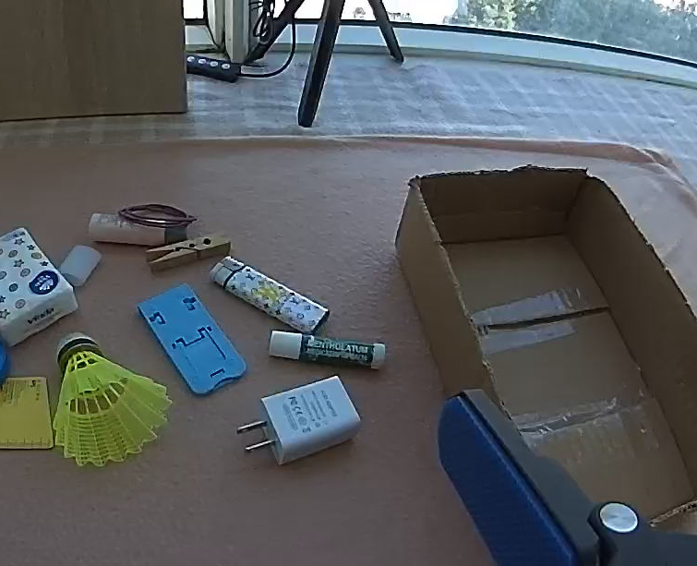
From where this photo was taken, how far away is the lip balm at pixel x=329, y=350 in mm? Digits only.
343
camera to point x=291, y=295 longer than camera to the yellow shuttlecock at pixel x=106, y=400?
yes
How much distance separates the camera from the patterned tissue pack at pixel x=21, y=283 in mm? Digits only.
314
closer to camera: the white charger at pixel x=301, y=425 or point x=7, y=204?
white charger at pixel x=301, y=425
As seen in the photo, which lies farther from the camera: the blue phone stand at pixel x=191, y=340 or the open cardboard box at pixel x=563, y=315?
open cardboard box
